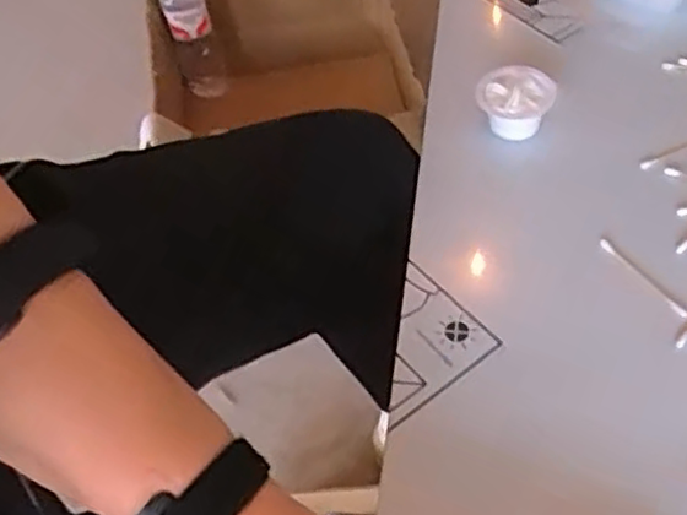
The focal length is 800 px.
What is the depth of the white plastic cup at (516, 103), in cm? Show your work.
Opposite edges: (475, 97), (556, 97)
Real size ≈ 5.7 cm
Size in the image = 556 − 475 = 81 px
Distance from the camera = focal length × real size / size in the image = 800 × 5.7 / 81 = 56.3 cm
